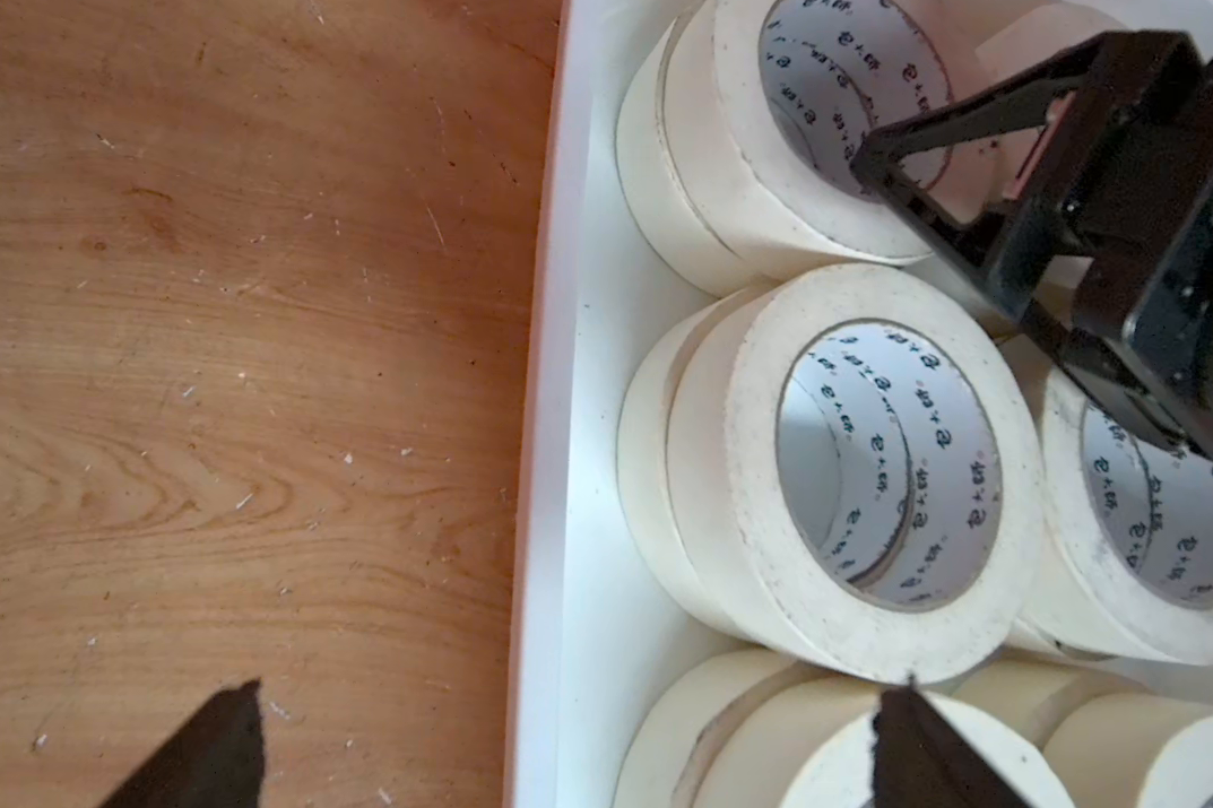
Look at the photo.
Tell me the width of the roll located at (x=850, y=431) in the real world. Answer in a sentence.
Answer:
Edge to edge, the roll located at (x=850, y=431) spans 4.5 in.
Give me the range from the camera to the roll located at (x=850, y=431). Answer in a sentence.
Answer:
The depth of the roll located at (x=850, y=431) is 11.1 in.
